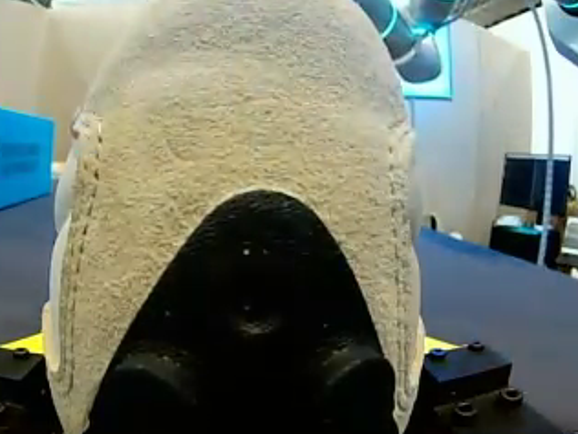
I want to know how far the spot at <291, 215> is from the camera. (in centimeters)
5.9 cm
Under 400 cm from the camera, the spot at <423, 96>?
Yep
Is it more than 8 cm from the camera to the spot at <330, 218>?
Nope
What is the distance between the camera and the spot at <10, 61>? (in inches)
76.7 in
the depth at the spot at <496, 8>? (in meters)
3.589 m
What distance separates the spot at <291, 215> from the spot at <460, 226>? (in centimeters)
260.4 cm
